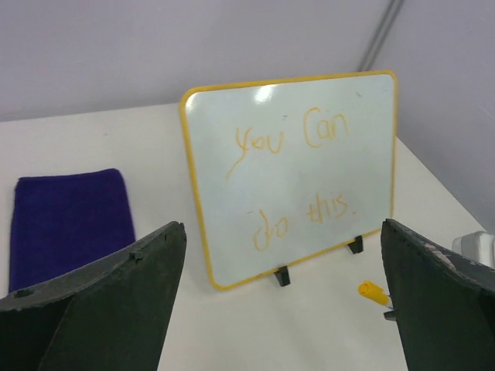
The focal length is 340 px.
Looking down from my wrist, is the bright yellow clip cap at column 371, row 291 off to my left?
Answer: No
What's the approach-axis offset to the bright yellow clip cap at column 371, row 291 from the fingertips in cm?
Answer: 3.7 centimetres
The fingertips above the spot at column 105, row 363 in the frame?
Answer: Yes
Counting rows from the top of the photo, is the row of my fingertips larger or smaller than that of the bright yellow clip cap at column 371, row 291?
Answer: Smaller
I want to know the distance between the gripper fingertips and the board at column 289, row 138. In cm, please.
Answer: 32.5 centimetres
